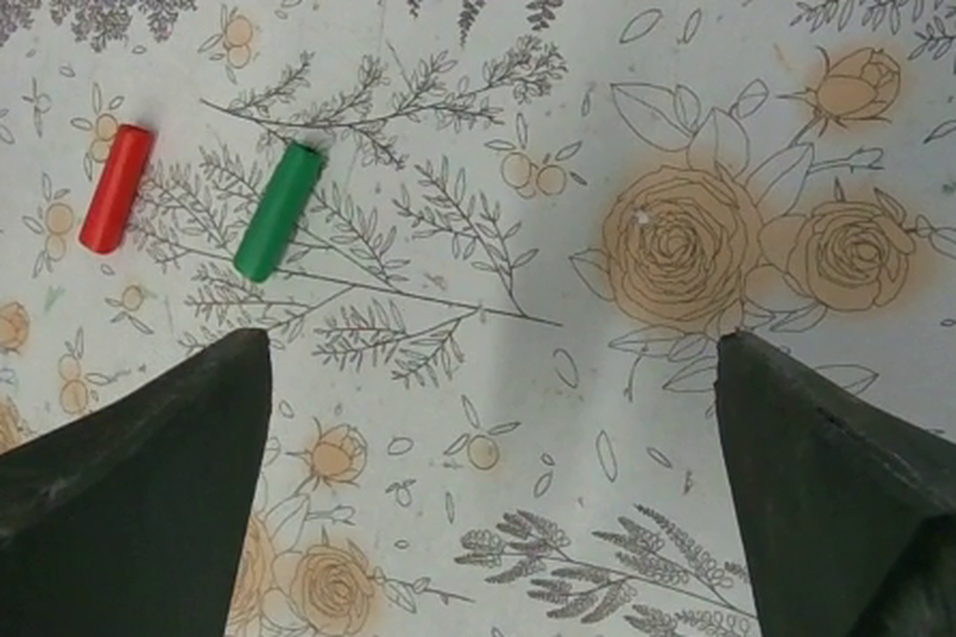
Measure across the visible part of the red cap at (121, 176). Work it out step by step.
Actual size ≈ 4.3 cm
Edge pixels: (94, 252), (140, 127)
Apparent size = √((140 - 94)² + (252 - 127)²) = 133 px
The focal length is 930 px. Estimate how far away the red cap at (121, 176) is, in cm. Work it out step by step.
Distance from the camera = focal length × actual size / apparent size = 930 × 4.3 / 133 = 30.1 cm
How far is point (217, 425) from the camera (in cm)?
12.1
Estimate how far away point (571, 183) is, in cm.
24.7
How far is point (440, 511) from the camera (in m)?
0.258
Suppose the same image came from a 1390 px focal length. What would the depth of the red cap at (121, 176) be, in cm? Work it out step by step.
Distance from the camera = focal length × actual size / apparent size = 1390 × 4.3 / 133 = 44.9 cm
